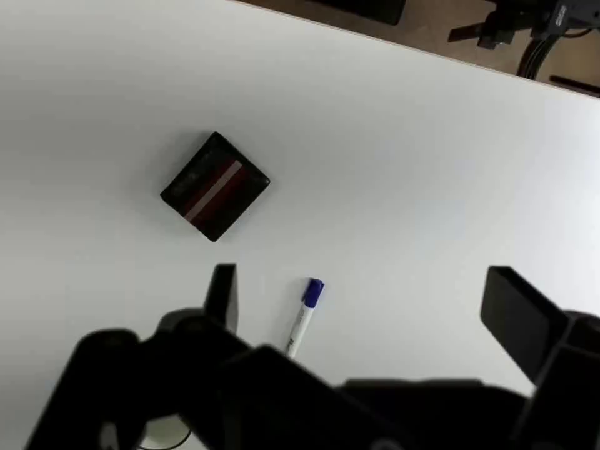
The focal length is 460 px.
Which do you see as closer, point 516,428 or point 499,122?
point 516,428

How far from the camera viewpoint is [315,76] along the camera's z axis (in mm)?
532

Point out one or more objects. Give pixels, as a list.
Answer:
- mug [167, 431]

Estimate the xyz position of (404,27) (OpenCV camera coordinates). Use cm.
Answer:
(29.1, -55.5, 131.0)

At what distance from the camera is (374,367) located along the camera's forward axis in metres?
0.679

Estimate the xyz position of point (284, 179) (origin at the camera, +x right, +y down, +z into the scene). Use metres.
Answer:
(-0.020, -0.057, 0.573)

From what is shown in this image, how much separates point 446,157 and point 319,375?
35.2 centimetres

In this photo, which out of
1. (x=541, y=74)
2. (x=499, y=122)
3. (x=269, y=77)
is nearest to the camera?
(x=269, y=77)

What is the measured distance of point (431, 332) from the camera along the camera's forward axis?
672 mm

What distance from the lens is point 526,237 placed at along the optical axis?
2.075 ft

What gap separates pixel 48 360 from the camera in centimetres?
62.3

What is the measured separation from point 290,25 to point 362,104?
0.121 m

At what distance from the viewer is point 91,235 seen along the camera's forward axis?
0.571 meters

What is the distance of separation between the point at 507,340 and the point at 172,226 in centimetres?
49.0

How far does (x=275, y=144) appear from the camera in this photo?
556 millimetres

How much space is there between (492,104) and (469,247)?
0.615 feet

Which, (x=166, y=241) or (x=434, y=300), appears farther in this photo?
(x=434, y=300)

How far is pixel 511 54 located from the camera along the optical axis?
136.7cm
